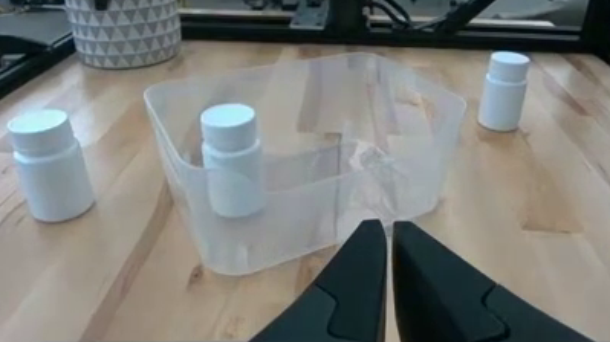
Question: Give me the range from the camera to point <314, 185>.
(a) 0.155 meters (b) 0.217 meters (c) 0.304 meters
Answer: c

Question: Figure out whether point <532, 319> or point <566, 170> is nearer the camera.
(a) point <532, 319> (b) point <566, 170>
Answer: a

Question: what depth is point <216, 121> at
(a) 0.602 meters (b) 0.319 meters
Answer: b

